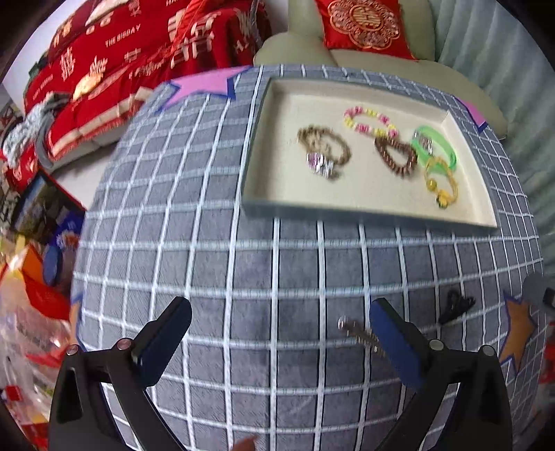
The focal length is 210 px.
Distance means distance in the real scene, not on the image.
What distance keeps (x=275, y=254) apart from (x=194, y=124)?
22.1 centimetres

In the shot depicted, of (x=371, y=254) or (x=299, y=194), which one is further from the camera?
(x=299, y=194)

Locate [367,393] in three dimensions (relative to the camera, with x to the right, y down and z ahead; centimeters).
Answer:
(7.5, 13.5, 13.8)

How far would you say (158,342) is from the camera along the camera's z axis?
0.070 meters

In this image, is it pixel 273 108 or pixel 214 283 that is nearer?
pixel 214 283

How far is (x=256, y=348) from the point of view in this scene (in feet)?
0.520

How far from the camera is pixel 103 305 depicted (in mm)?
171

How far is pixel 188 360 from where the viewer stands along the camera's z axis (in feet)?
0.509

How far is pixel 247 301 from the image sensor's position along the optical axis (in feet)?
0.566

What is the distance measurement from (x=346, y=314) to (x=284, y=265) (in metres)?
0.067

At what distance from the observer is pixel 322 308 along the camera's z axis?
168 mm

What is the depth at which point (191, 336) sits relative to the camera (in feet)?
0.534

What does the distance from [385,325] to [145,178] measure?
286 millimetres

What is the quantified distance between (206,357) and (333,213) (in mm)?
164

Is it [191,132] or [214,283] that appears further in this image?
[191,132]

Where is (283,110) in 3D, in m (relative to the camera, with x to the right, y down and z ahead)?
(0.004, -0.169, 0.250)

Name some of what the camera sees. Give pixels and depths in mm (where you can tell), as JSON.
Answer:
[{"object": "green plastic bangle", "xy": [435, 147]}, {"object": "grey grid-patterned tabletop", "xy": [277, 271], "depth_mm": 180}, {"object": "shallow cream rectangular tray", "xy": [347, 211], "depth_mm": 164}, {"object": "brown beaded chain", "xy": [357, 333]}, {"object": "small black clip", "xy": [454, 308], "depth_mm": 148}]

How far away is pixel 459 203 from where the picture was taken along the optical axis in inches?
7.64
